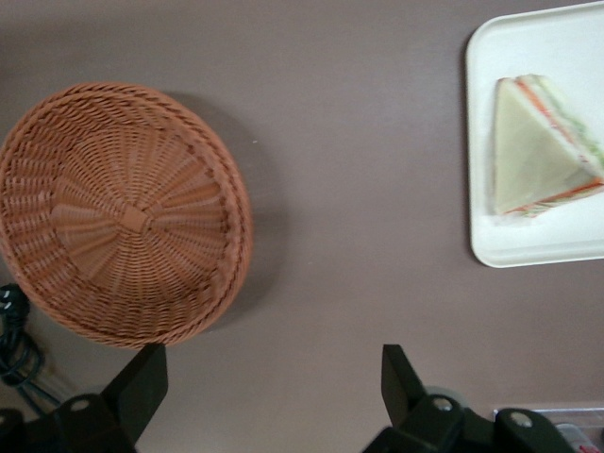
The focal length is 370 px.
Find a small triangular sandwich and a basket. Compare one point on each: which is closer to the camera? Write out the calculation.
Small triangular sandwich: pixel (548, 156), depth ≈ 33.6 cm
Basket: pixel (126, 216), depth ≈ 43.8 cm
Compare the depths: 33.6 < 43.8
Closer: small triangular sandwich
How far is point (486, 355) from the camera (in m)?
0.45
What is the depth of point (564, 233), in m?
0.41
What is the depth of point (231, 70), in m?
0.40
